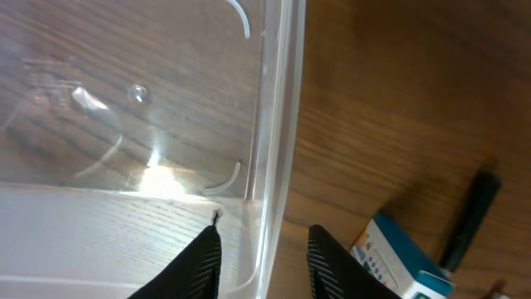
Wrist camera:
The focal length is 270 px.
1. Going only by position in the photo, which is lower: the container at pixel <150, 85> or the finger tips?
In the photo, the finger tips appear lower than the container at pixel <150, 85>.
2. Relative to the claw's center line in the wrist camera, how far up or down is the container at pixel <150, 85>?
Offset is 31 millimeters up.
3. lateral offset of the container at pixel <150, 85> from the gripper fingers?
It comes to 82 millimeters to the left.
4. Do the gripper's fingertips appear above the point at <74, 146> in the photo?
No.
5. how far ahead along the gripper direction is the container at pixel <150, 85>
It's 123 millimeters.
